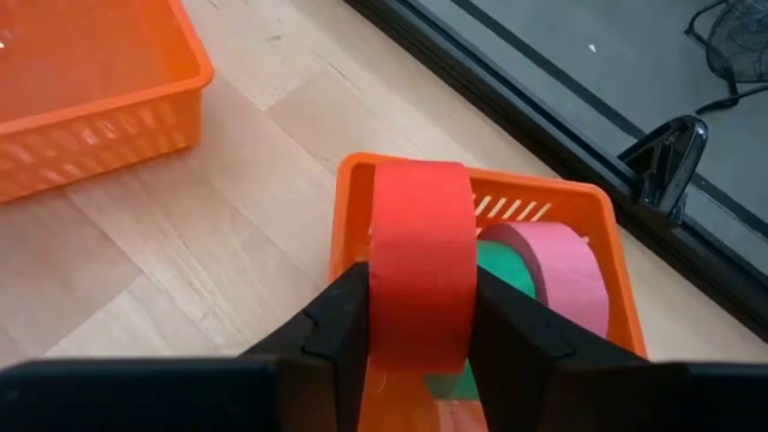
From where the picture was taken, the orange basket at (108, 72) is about 20 centimeters away.
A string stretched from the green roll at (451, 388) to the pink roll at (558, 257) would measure 6 centimeters.
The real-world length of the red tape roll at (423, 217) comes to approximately 5 centimeters.
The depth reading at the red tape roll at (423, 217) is 9 centimeters.
